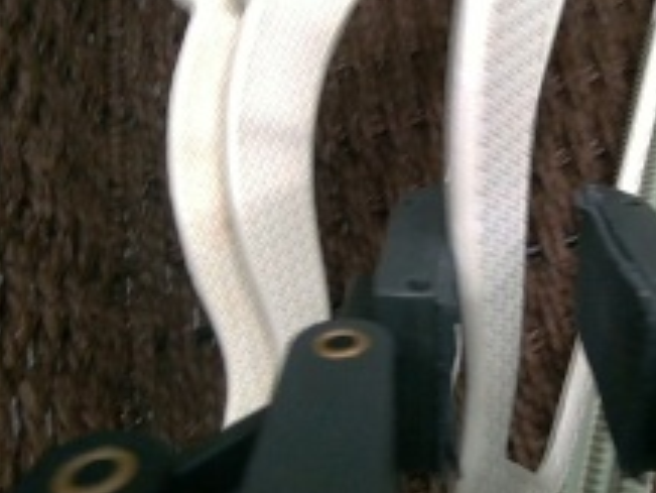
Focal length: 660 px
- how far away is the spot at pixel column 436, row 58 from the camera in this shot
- Around 20.8 cm
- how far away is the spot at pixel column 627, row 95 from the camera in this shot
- Around 19.5 cm
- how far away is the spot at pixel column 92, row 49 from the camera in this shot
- Around 20.6 cm
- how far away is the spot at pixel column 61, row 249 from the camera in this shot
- Around 16.8 cm
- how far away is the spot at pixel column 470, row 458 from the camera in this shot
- Around 9.3 cm
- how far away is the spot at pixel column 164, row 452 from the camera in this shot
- Around 6.5 cm
